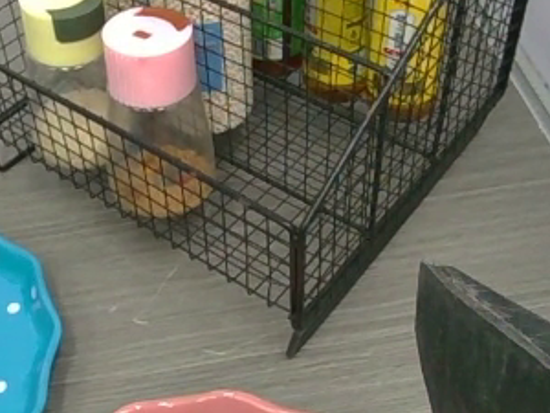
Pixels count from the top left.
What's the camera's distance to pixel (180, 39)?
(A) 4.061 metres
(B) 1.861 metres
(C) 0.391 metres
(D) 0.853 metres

C

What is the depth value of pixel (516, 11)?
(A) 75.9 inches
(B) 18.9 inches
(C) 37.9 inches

B

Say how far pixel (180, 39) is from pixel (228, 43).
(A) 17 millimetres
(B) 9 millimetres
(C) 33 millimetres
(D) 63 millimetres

D

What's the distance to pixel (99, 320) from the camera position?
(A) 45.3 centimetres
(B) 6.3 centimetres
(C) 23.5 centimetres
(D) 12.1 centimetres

A

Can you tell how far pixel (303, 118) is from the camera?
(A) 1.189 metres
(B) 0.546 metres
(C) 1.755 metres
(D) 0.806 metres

B

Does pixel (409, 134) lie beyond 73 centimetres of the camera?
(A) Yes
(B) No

B

